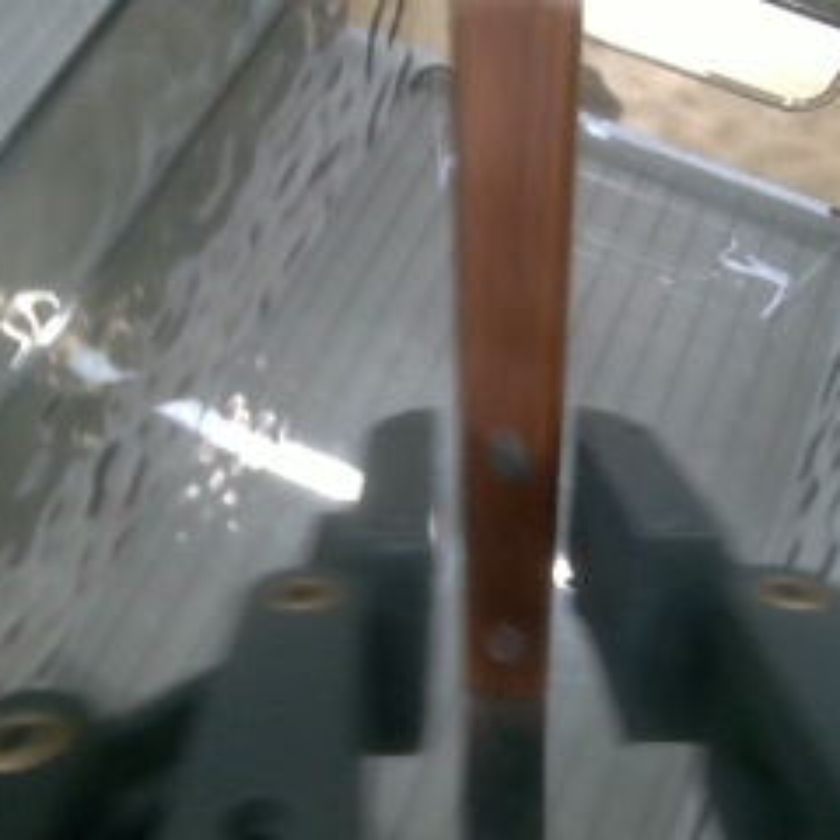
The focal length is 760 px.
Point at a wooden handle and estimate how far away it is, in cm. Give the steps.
Position in the image: (516, 36)
Edge pixels: (460, 350), (561, 350)
Size in pixels = 561 - 460 = 101 px
Physical size ≈ 1.0 cm
Depth = focal length * physical size / size in pixels = 760 * 1.0 / 101 = 7.5 cm
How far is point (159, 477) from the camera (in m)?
0.199
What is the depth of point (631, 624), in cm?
7.3
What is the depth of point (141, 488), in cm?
19.8
